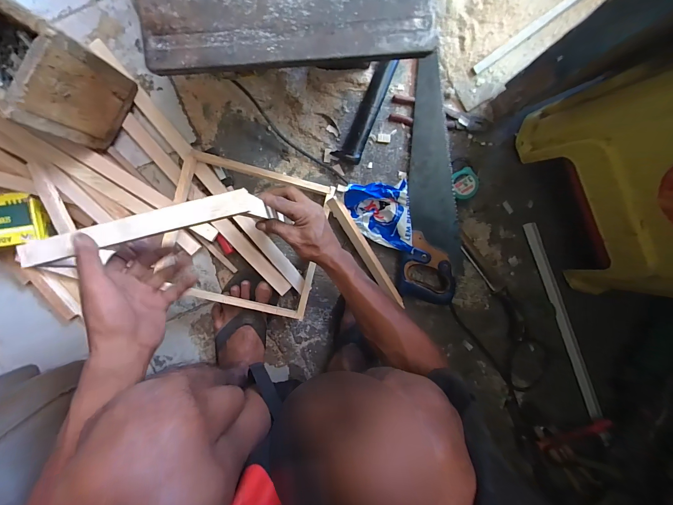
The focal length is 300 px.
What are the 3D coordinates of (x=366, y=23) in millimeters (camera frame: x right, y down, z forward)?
(33, -255, 330)

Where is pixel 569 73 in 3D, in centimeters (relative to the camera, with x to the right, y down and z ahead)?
(30.4, -23.4, 38.6)

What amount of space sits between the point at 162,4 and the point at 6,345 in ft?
2.459

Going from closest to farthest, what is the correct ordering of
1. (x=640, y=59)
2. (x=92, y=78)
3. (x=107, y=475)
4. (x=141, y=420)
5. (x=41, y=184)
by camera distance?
1. (x=107, y=475)
2. (x=141, y=420)
3. (x=640, y=59)
4. (x=92, y=78)
5. (x=41, y=184)

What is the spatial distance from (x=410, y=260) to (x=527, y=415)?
17.03 inches

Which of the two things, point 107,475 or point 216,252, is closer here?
point 107,475

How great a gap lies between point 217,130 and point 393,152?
34.8cm

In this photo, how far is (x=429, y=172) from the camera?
1.835 ft

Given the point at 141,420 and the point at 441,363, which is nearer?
the point at 141,420

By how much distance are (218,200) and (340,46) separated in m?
0.222

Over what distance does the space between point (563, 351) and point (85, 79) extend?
98.6cm

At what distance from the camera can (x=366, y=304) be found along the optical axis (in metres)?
0.431

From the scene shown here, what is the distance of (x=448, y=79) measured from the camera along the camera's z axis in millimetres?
546

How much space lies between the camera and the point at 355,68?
0.549m

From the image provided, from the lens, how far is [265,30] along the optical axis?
333 millimetres

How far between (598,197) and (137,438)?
614 mm

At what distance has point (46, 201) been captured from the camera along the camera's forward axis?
0.526 metres

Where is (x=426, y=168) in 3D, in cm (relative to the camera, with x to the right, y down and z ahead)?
(17.1, -15.9, 56.1)

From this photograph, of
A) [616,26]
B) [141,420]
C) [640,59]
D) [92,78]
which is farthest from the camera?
[92,78]

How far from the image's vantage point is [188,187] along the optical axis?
0.545 metres

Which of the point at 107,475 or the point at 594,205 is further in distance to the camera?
the point at 594,205

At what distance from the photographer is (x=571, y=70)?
38.1 cm

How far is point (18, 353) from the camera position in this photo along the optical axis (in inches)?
24.81
